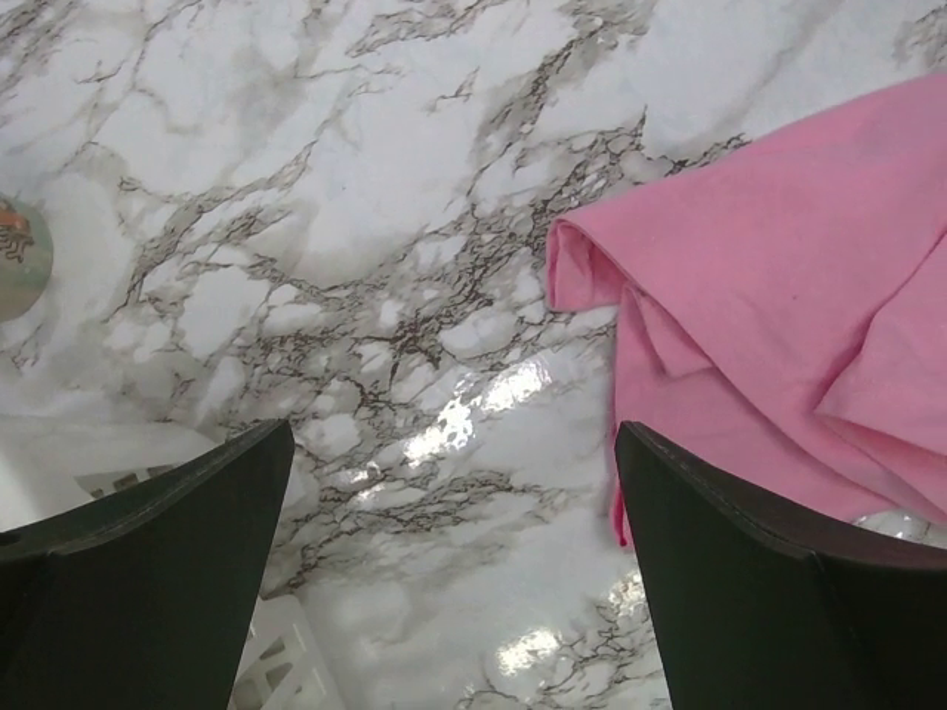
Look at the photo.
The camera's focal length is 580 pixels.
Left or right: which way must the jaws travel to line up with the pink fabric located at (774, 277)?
Right.
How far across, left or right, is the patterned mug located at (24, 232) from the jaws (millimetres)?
Left: 245 millimetres.
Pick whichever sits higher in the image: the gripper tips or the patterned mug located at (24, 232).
The patterned mug located at (24, 232).
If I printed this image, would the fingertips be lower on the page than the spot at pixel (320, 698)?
No.
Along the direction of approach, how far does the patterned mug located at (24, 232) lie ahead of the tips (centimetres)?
17.8 centimetres.
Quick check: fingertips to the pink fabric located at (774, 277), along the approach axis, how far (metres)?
0.115 metres.
